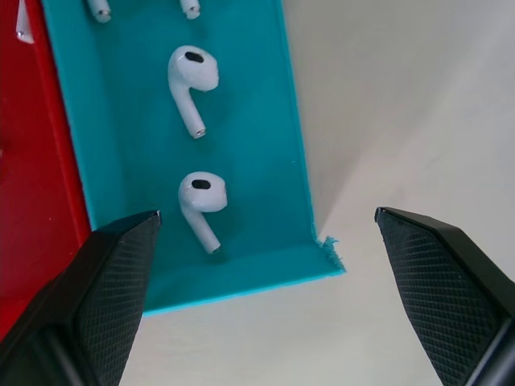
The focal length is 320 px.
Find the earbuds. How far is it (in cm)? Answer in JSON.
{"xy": [192, 84], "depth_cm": 12.3}
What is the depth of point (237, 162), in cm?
13.6
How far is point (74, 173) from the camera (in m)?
0.098
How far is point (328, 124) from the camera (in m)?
0.145
